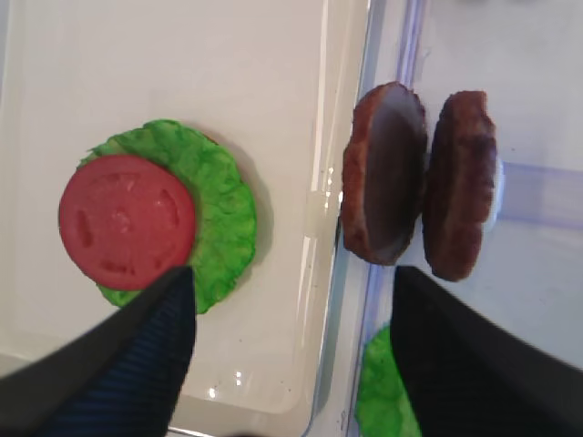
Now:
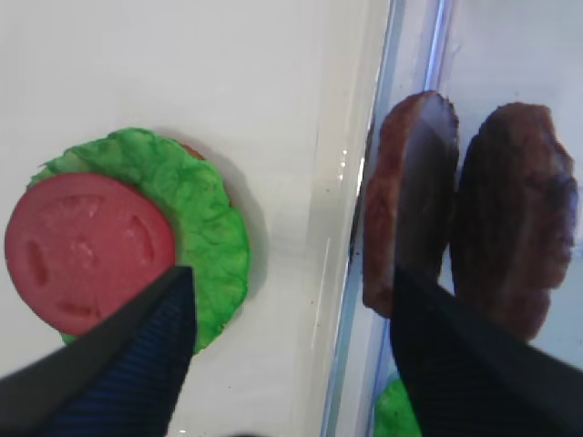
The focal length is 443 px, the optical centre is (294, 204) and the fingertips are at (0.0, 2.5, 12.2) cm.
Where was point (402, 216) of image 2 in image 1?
[370, 173]
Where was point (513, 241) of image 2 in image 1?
[452, 188]
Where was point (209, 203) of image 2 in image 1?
[224, 179]
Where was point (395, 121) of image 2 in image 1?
[365, 102]
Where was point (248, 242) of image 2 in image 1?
[255, 212]
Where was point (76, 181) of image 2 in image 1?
[116, 162]
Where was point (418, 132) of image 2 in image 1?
[383, 110]
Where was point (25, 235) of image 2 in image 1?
[75, 206]
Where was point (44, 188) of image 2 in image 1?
[90, 167]
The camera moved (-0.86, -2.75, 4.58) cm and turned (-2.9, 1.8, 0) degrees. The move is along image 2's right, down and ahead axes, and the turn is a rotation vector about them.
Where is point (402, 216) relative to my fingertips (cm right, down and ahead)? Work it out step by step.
Match in image 1: (370, 173)
Lens distortion: small
Corrected for the turn = (370, 173) rotated by (2.9, -1.8, 0) degrees = (356, 151)
Disparity in y = 151 − 216 = -65 px
Pixels from centre = 151 − 204 = -53 px
Depth = (focal length × move down − pixels from centre × move ahead) / disparity = (443 × (-2.75) − (-53) × 4.58) / (-65) = (-1218.25 − (-242.74)) / (-65) = -975.51 / (-65) = 15.0 cm
Right of the camera = (x − centre x) × depth / focal length = (402 − 294) × 15.0 / 443 = 3.7 cm
Down from the camera = (y − centre y) × depth / focal length = (216 − 204) × 15.0 / 443 = 0.4 cm
Offset = (right, down, depth) − fingertips = (3.7, 0.4, 15.0) − (0.0, 2.5, 12.2) = (3.7, -2.1, 2.8) cm
Would closing now pinch that exact spot? no
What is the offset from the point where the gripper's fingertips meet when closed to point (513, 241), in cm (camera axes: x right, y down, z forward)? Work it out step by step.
Match in image 1: (452, 188)
Lens distortion: small
Corrected for the turn = (452, 188) rotated by (2.9, -1.8, 0) degrees = (437, 166)
Disparity in x = 437 − 513 = -76 px
Pixels from centre = 437 − 294 = 143 px
Depth = (focal length × move right − pixels from centre × move ahead) / disparity = (443 × (-0.86) − 143 × 4.58) / (-76) = (-380.98 − 654.94) / (-76) = -1035.92 / (-76) = 13.6 cm
Right of the camera = (x − centre x) × depth / focal length = (513 − 294) × 13.6 / 443 = 6.7 cm
Down from the camera = (y − centre y) × depth / focal length = (241 − 204) × 13.6 / 443 = 1.1 cm
Offset = (right, down, depth) − fingertips = (6.7, 1.1, 13.6) − (0.0, 2.5, 12.2) = (6.7, -1.4, 1.4) cm
Would closing now pinch that exact spot? no
